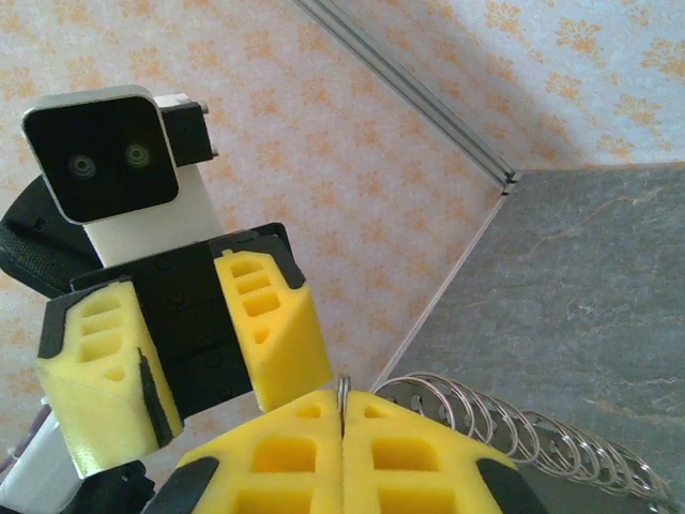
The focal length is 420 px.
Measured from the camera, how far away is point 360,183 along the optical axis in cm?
81.4

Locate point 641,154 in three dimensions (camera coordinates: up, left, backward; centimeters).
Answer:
(13.6, -40.6, -57.0)

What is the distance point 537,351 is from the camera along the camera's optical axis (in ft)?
1.791

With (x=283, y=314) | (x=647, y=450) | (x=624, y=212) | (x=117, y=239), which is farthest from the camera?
(x=624, y=212)

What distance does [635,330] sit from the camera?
1.497 feet

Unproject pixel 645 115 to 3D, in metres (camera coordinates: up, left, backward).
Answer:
(0.168, -0.364, -0.504)

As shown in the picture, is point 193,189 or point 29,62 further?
point 29,62

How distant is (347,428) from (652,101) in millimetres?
574

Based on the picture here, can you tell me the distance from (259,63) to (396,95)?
260mm

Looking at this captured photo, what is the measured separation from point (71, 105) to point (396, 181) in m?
0.728

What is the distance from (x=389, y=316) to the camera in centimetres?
88.2

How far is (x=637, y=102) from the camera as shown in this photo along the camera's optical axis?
49.4 centimetres

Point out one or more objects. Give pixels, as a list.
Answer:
- keyring (344, 389)

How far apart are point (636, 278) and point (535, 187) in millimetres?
296

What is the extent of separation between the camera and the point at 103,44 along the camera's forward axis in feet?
2.169

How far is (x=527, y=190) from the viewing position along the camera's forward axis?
2.506 ft

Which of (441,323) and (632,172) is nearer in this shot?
(632,172)

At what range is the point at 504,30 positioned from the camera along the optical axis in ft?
1.732
